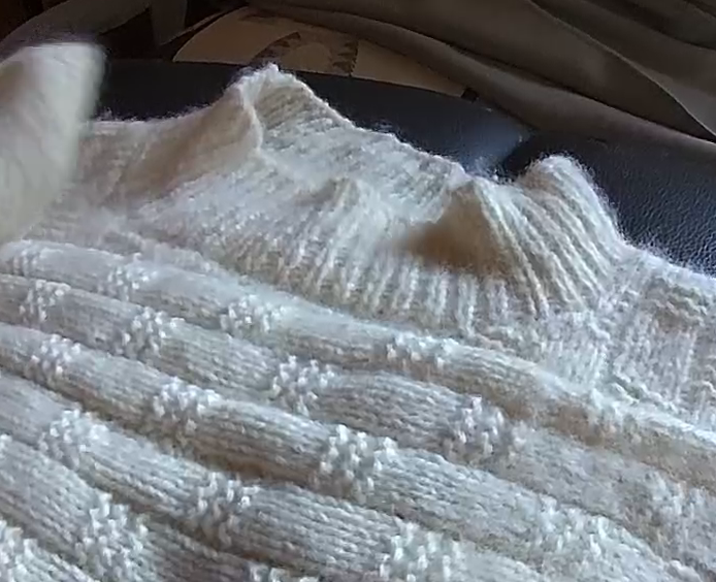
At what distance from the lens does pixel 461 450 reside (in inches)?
4.75

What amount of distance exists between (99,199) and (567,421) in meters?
0.173

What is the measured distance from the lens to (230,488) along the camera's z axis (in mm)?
119

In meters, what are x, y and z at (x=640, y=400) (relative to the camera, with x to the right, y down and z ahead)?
(0.067, 0.025, 0.140)

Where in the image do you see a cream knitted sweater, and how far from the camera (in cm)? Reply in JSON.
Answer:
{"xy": [443, 417], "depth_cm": 12.6}

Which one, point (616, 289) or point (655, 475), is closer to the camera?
point (655, 475)

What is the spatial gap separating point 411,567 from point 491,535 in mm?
16

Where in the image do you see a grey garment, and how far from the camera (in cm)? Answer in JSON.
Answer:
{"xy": [596, 35], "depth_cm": 56.0}

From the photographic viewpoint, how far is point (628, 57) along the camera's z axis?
0.548m

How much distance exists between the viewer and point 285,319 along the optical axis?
148 millimetres

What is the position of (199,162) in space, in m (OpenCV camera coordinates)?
(-0.055, -0.046, 0.218)

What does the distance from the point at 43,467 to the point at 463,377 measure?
0.092m

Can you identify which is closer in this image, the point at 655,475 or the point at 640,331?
the point at 655,475

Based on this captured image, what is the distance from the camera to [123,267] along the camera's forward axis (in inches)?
6.66

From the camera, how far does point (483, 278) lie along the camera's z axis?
6.56 inches

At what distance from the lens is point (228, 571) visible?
0.354 feet

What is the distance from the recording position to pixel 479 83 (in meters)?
0.532

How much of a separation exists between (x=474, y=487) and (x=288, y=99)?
176 millimetres

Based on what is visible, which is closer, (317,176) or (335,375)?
(335,375)
